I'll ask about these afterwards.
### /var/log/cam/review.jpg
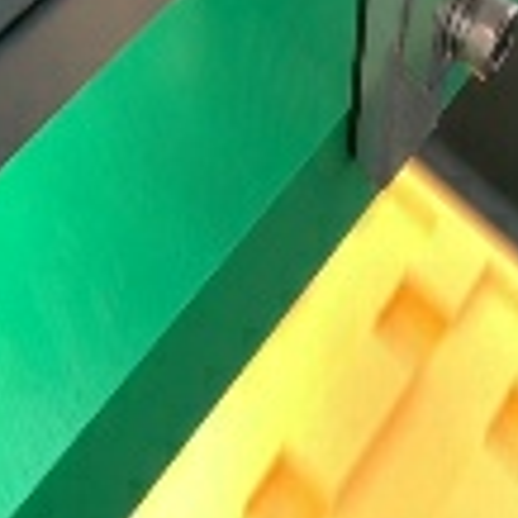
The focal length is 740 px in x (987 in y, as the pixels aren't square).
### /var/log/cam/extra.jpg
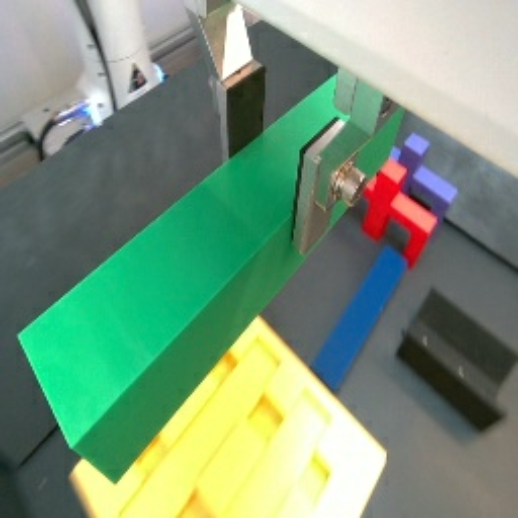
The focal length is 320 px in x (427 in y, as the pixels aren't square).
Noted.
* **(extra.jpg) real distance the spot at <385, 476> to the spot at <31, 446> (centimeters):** 42
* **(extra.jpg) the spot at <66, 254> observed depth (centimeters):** 39
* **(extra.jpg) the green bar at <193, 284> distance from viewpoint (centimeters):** 13
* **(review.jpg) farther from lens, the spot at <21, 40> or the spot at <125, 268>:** spot at <21, 40>
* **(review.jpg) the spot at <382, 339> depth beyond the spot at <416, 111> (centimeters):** 26
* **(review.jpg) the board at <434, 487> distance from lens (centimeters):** 37
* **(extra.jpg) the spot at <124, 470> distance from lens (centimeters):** 13
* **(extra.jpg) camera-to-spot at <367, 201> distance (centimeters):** 57
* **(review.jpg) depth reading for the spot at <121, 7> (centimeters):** 57
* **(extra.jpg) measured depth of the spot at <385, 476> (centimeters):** 37
